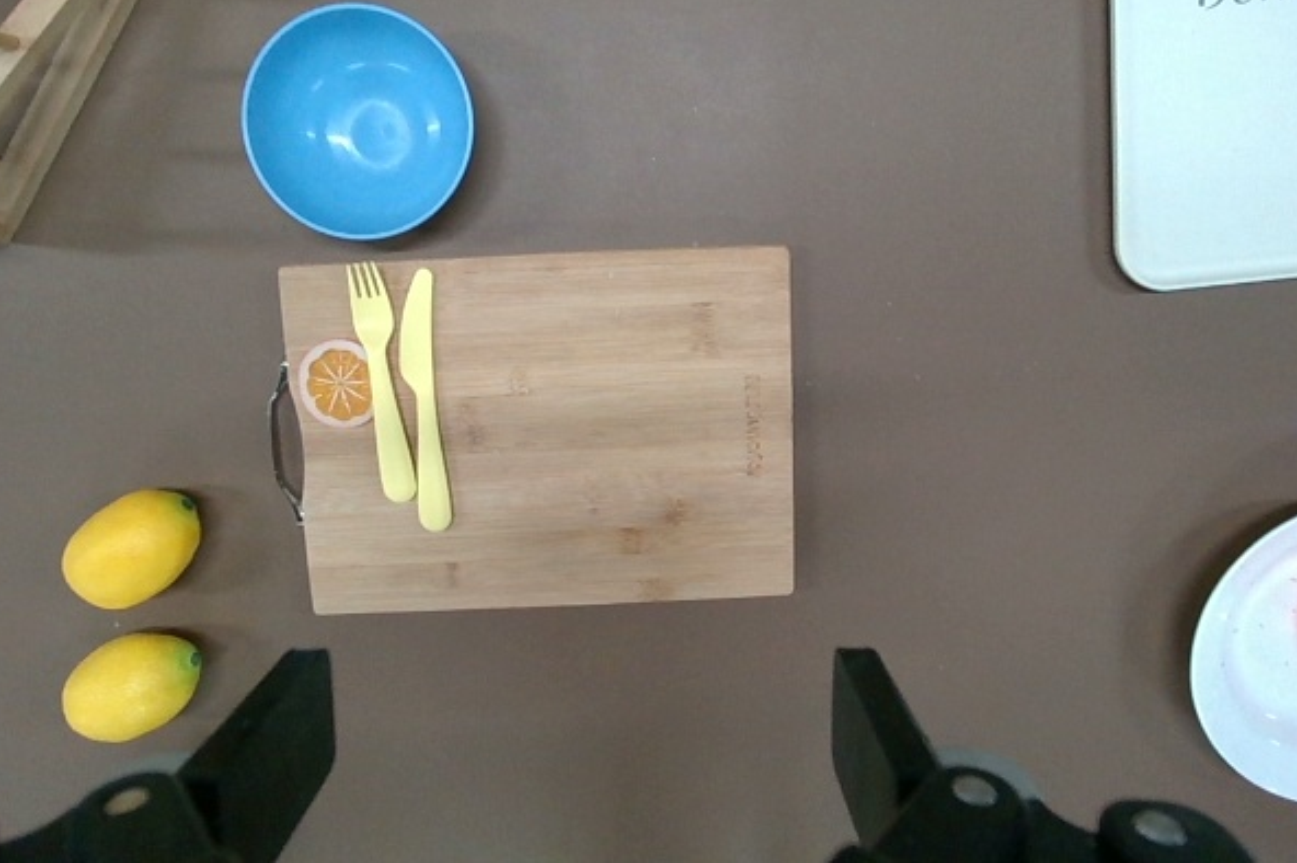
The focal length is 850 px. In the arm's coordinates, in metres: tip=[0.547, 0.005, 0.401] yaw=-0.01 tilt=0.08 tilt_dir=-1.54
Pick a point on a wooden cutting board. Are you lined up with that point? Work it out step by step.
Wooden cutting board: at (614, 386)
Going straight down, the gripper lands at: (619, 338)
Error right in the image ≈ -0.005 m
Error up in the image ≈ -0.031 m
Image right, in the arm's axes = (cos(yaw), sin(yaw)) = (cos(-0.01), sin(-0.01)) = (1.000, -0.010)
Image up, in the arm's axes = (-sin(yaw), cos(yaw)) = (0.010, 1.000)
Move = error right × image right + error up × image up = -0.005 × (1.000, -0.010) + (-0.031) × (0.010, 1.000) = (-0.005, -0.031) m
Goal = tip + move = (0.547, 0.005) + (-0.005, -0.031) = (0.542, -0.026) m
Distance to move = √((-0.005)² + (-0.031)²) = 0.031 m
Lined up (within 0.02 m)? 0.031 ≥ 0.02, so no
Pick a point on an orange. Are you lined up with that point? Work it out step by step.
Orange: at (336, 393)
Going straight down, the gripper lands at: (619, 338)
Error right in the image ≈ -0.187 m
Error up in the image ≈ -0.031 m
Image right, in the arm's axes = (cos(yaw), sin(yaw)) = (cos(-0.01), sin(-0.01)) = (1.000, -0.010)
Image up, in the arm's axes = (-sin(yaw), cos(yaw)) = (0.010, 1.000)
Move = error right × image right + error up × image up = -0.187 × (1.000, -0.010) + (-0.031) × (0.010, 1.000) = (-0.187, -0.029) m
Goal = tip + move = (0.547, 0.005) + (-0.187, -0.029) = (0.360, -0.024) m
Distance to move = √((-0.187)² + (-0.029)²) = 0.189 m
Lined up (within 0.02 m)? 0.189 ≥ 0.02, so no
